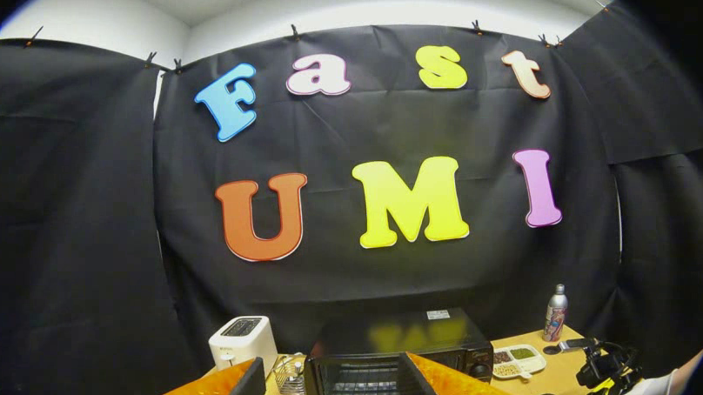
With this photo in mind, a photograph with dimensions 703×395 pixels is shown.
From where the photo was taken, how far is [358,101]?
2.900 feet

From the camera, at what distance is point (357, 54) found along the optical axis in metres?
0.915

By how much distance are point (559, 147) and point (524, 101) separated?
22.7 centimetres

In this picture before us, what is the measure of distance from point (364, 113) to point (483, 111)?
410 millimetres

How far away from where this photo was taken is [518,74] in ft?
2.809

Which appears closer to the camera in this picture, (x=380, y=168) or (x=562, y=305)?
(x=562, y=305)

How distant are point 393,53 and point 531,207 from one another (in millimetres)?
765

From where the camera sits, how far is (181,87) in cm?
90.5

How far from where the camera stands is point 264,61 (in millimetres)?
939

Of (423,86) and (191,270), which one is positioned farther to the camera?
(423,86)

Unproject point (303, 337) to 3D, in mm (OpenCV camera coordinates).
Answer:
(-141, 466, 716)

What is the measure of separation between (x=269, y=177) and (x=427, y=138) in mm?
516

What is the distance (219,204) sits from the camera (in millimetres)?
817

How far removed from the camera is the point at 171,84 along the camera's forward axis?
899mm

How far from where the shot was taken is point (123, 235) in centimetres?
60.6

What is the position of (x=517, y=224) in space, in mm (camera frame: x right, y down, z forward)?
(516, 71, 753)

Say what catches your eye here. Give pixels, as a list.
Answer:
- black electric oven (397, 350)
